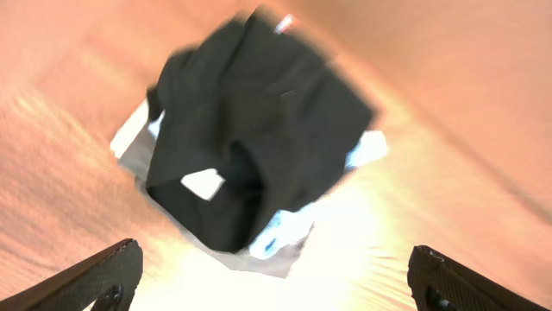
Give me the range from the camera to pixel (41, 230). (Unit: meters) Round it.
0.37 meters.
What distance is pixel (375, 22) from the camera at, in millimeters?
426 millimeters.
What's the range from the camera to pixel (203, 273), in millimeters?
404 millimeters.
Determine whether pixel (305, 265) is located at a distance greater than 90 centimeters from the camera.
No.
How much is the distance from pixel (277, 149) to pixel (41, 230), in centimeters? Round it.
35 centimeters.
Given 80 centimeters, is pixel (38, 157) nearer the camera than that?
Yes.
